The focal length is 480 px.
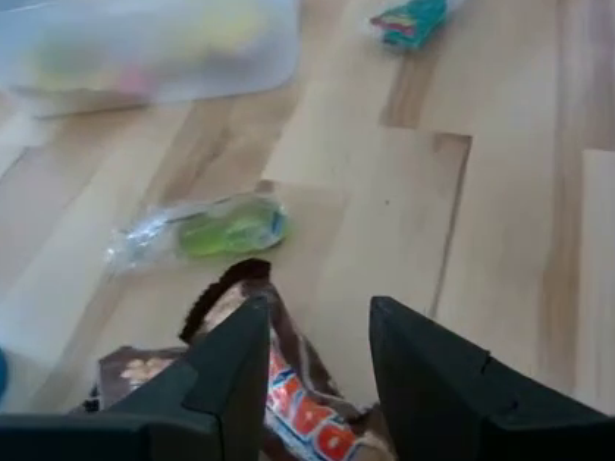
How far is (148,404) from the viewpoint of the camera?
5.9cm

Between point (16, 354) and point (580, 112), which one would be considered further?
point (580, 112)

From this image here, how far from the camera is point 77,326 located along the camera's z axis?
18.4 centimetres

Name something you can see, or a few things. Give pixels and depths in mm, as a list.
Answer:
- loose green sweet (207,232): 197 mm
- bar (308,414): 126 mm

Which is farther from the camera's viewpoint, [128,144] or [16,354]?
[128,144]

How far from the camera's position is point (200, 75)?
25.2 cm

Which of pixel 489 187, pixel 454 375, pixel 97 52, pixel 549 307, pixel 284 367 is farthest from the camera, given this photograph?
pixel 97 52

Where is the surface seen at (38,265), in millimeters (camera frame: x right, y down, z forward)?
(-121, 16, 206)

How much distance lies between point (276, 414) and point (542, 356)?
8.8 centimetres

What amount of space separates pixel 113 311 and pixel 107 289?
0.039 feet

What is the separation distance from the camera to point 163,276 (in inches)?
7.60

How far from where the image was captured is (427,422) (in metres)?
0.076

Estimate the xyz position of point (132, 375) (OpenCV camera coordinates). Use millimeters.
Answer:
(-55, 45, 145)

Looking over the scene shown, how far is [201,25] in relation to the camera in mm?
230

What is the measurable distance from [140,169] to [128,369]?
4.65 inches

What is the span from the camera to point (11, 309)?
19.4cm

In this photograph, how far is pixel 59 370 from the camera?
0.570ft

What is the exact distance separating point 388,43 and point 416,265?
143 millimetres
